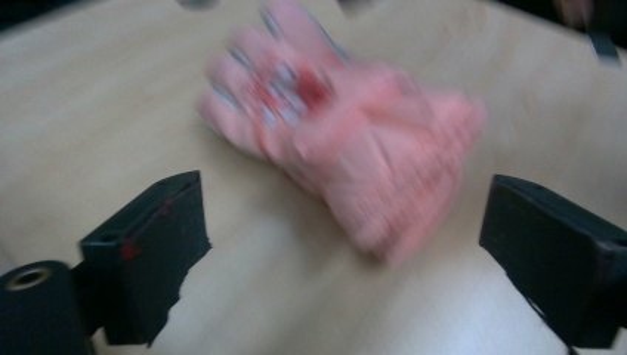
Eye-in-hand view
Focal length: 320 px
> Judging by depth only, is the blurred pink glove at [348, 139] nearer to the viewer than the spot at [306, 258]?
yes
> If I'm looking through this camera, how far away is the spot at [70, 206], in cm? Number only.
23.3
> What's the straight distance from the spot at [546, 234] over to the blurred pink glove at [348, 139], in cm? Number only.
11.6
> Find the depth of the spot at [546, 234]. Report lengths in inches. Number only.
2.7
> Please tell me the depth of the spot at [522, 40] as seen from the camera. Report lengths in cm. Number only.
36.4
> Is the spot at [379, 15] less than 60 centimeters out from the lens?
yes
